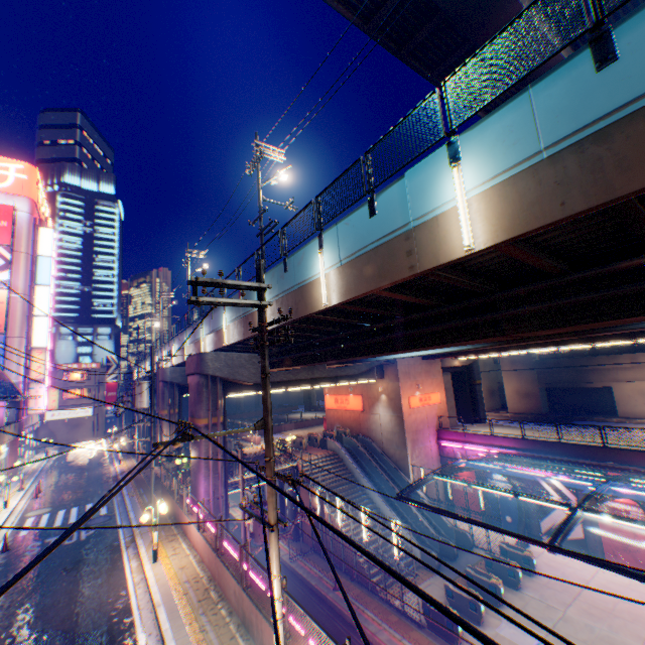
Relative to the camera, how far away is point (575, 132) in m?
5.10

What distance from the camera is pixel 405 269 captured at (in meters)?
7.89

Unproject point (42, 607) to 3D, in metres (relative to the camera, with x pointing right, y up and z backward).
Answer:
(-10.03, -10.21, -11.57)

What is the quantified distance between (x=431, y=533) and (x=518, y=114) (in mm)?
26270

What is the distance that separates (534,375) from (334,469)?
31520 millimetres

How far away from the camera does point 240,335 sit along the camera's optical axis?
55.5ft

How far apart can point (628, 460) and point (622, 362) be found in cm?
2172

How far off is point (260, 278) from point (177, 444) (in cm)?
391

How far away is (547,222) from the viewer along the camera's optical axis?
5.40 metres

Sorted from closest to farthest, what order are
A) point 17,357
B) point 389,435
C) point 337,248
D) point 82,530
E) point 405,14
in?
point 337,248 < point 405,14 < point 82,530 < point 389,435 < point 17,357

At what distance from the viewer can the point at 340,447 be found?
29203 mm

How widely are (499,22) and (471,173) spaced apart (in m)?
15.4

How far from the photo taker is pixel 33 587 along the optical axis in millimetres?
12867

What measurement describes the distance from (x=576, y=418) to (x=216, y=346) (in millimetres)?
41085

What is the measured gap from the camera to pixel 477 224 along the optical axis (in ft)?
21.0

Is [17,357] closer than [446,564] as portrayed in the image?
No

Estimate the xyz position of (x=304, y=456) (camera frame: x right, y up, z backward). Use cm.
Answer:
(-158, -1195, -2886)

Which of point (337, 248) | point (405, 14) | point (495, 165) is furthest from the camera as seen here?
point (405, 14)

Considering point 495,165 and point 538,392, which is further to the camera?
point 538,392

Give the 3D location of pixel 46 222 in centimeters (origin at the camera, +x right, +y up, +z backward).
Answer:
(-3400, 1237, -3978)

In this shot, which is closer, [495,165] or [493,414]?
[495,165]

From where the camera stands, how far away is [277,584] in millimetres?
6625

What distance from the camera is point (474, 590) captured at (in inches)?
674
